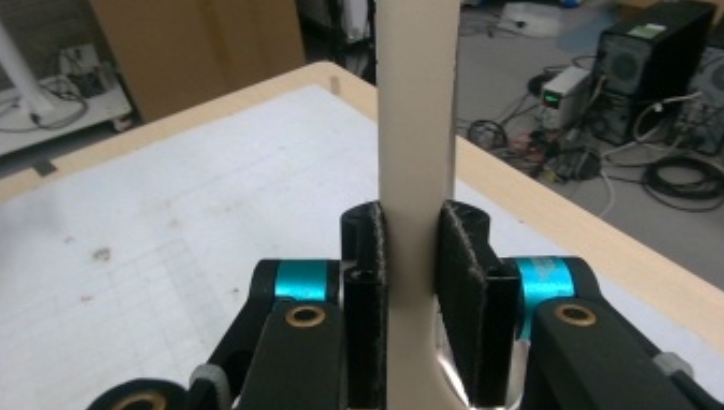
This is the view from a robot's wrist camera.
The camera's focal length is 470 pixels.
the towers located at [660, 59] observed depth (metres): 1.40
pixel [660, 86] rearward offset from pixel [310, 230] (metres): 1.04
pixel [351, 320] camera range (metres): 0.08
